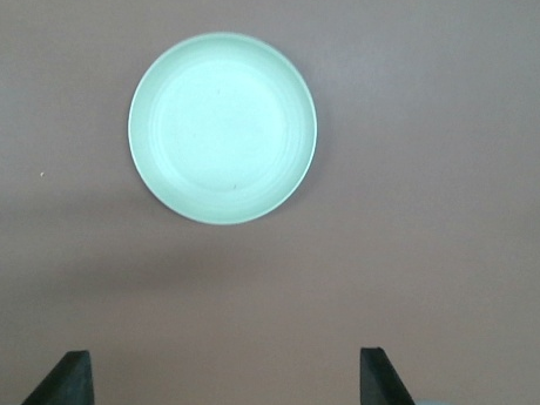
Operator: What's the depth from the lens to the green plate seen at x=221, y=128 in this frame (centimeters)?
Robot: roughly 56 cm
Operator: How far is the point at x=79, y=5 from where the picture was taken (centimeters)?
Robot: roughly 53 cm
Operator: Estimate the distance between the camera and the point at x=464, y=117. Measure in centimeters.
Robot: roughly 58 cm
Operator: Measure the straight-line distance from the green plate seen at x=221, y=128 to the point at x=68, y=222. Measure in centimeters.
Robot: roughly 23 cm
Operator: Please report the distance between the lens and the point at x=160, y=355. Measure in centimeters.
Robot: roughly 60 cm
